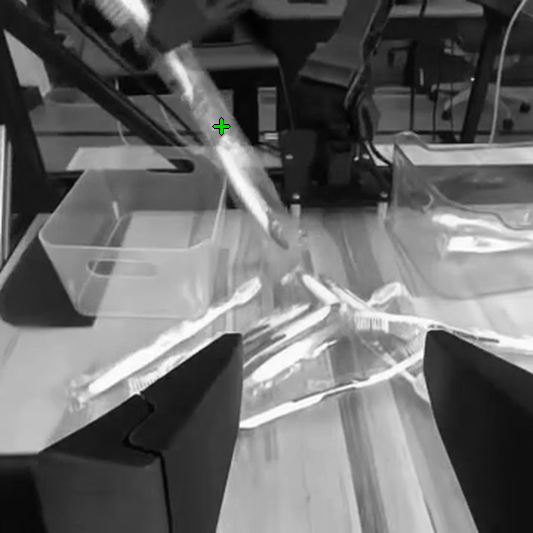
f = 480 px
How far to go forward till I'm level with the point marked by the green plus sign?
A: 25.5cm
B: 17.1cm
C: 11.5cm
B
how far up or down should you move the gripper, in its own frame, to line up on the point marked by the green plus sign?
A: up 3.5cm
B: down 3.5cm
A
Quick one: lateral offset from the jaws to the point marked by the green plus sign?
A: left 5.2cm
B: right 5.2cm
A
